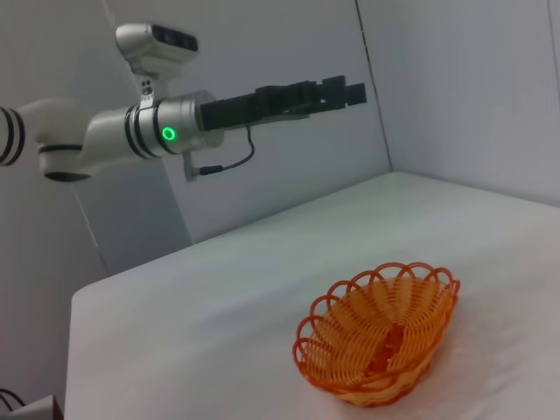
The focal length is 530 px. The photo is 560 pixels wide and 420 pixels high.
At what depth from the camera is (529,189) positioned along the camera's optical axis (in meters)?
0.679

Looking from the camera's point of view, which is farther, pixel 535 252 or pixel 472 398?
pixel 535 252

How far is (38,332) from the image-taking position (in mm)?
1271

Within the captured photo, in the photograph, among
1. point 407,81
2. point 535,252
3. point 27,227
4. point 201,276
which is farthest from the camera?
point 27,227

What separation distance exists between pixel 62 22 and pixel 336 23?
0.521 m

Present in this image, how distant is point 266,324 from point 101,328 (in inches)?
9.24

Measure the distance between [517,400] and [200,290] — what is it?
0.422 m

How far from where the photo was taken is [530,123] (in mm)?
638

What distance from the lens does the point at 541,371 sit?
0.381 metres

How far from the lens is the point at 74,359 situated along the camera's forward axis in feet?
1.972

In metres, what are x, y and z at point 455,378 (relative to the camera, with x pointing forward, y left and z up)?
(0.398, -0.127, -0.125)

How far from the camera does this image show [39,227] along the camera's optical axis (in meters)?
1.205

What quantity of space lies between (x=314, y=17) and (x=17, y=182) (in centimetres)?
73.5

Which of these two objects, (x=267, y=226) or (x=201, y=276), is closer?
(x=201, y=276)

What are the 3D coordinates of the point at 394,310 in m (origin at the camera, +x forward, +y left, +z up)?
(0.479, -0.098, -0.089)

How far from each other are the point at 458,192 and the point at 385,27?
11.51 inches

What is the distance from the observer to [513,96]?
65.0 centimetres

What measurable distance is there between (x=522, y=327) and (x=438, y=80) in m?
0.442

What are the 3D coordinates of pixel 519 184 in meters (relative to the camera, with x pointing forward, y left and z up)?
(0.693, -0.304, 0.035)

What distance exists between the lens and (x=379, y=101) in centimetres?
94.7

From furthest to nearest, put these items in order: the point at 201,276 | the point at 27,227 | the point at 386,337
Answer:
the point at 27,227
the point at 201,276
the point at 386,337

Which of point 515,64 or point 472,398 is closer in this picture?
point 472,398

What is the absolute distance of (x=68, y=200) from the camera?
120.4 centimetres
